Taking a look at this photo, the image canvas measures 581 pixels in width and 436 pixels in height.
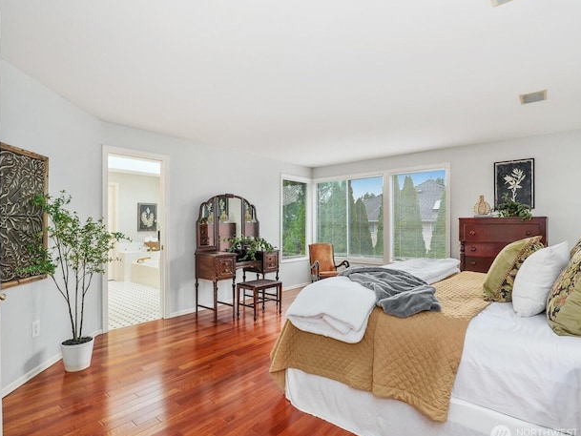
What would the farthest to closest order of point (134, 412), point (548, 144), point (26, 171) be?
1. point (548, 144)
2. point (26, 171)
3. point (134, 412)

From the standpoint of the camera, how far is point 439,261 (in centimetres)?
367

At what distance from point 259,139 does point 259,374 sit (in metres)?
3.04

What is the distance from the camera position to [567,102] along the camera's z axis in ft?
10.9

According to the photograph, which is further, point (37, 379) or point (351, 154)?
point (351, 154)

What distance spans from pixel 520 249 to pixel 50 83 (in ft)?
12.5

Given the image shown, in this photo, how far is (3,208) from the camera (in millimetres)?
2435

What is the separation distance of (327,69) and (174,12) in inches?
45.9

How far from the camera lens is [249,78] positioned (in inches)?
108

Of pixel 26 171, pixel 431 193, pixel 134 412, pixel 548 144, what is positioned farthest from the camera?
pixel 431 193

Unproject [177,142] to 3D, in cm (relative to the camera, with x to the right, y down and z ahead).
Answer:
(-152, -101, 455)

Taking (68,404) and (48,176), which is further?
(48,176)

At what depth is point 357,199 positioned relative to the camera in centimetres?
638

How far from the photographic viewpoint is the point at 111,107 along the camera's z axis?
3379 millimetres

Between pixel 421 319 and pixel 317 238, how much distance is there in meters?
5.11

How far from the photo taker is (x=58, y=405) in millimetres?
2288

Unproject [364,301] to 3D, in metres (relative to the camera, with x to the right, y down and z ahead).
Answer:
(0.44, 0.49, 2.00)

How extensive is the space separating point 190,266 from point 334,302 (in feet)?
10.1

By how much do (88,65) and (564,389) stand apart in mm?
3417

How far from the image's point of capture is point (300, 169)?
6.68 m

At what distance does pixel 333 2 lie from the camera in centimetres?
181

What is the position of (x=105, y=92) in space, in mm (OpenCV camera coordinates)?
(-1650, -1121, 3003)

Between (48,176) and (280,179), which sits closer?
(48,176)
